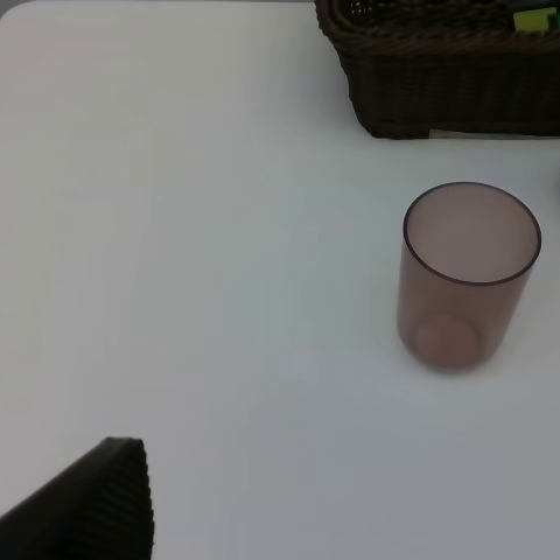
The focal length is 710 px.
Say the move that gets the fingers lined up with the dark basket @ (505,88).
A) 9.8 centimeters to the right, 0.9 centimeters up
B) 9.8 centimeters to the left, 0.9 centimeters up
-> A
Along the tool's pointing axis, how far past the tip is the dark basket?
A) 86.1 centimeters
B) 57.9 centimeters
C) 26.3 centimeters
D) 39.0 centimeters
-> D
